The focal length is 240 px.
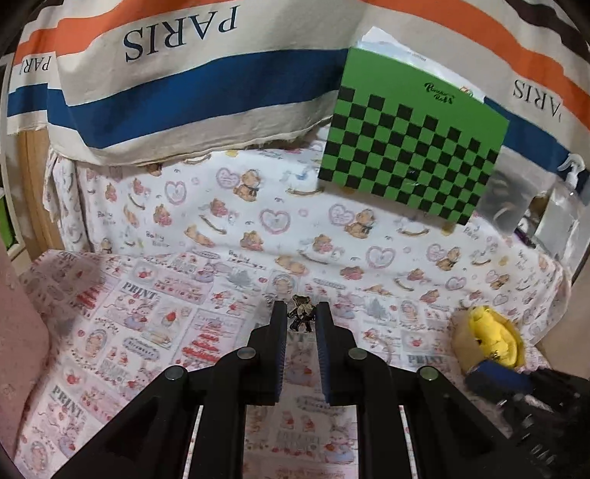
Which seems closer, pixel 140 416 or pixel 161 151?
pixel 140 416

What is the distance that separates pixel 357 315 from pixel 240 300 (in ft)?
0.449

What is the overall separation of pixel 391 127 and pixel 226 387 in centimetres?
21.1

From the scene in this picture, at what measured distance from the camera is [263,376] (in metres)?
0.067

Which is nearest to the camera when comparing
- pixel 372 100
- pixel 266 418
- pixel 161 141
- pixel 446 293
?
pixel 266 418

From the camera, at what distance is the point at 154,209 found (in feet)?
0.907

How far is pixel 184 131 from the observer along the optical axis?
0.694 ft

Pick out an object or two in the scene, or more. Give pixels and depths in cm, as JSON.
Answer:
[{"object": "yellow-lined box", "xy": [488, 336], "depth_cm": 23.1}, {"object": "printed cloth", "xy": [154, 329], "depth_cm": 19.4}, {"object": "small bear charm", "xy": [301, 318], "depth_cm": 12.6}]

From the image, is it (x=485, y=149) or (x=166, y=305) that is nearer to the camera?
(x=485, y=149)

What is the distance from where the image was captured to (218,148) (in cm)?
24.0

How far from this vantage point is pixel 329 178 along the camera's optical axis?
21.5 cm

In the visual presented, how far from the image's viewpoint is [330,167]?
0.208 metres

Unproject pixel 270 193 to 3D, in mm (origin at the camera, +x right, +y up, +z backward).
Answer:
(-26, 50, -250)

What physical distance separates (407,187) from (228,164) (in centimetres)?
18.6

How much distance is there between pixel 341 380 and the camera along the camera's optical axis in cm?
6.6

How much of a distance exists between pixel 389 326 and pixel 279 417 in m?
0.170

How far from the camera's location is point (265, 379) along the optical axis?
0.066 m

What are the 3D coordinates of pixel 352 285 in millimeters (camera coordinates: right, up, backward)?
(77, -61, -305)
